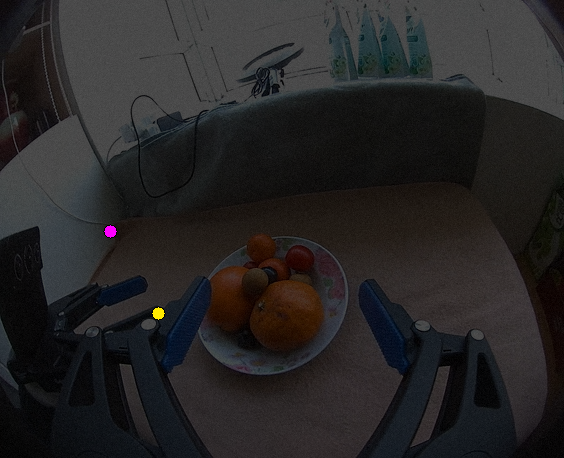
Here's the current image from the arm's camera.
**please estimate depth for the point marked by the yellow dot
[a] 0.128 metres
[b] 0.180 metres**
[a] 0.128 metres

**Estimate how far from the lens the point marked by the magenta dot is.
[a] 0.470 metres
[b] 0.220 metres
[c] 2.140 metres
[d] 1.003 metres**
[a] 0.470 metres

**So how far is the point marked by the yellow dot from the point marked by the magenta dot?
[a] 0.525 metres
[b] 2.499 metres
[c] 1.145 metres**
[a] 0.525 metres

